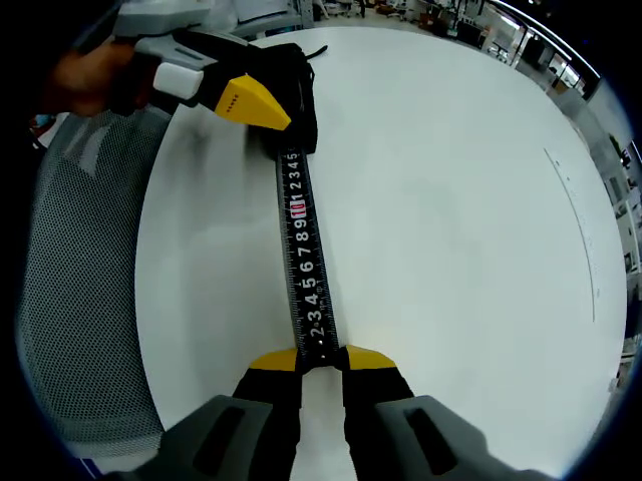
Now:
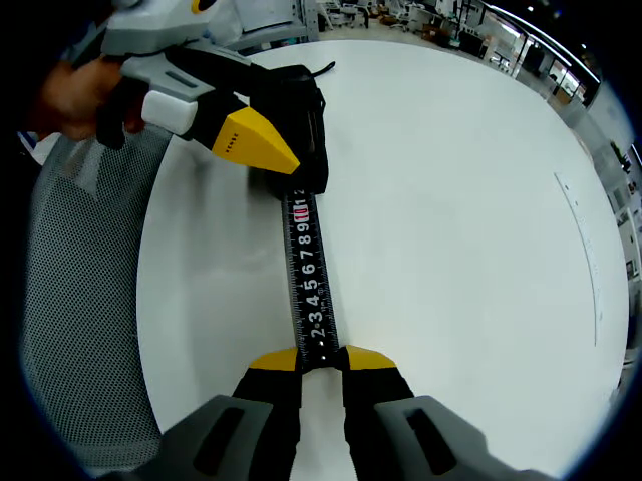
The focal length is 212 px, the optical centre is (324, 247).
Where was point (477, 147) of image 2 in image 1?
[465, 123]
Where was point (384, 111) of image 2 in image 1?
[374, 89]
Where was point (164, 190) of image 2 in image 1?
[164, 164]
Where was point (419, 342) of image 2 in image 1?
[409, 295]
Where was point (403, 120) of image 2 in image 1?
[392, 97]
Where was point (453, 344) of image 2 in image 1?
[445, 300]
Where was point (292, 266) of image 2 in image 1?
[283, 215]
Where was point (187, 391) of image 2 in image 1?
[178, 353]
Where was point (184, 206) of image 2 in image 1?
[183, 176]
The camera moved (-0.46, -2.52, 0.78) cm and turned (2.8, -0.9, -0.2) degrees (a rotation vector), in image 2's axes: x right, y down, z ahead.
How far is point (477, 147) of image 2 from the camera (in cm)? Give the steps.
In image 1: (465, 123)
Lens distortion: too large to triangulate
Depth by eye: about 18.0 cm
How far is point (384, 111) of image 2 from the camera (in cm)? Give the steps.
In image 1: (374, 89)
Lens distortion: too large to triangulate
Depth by eye: about 19.9 cm
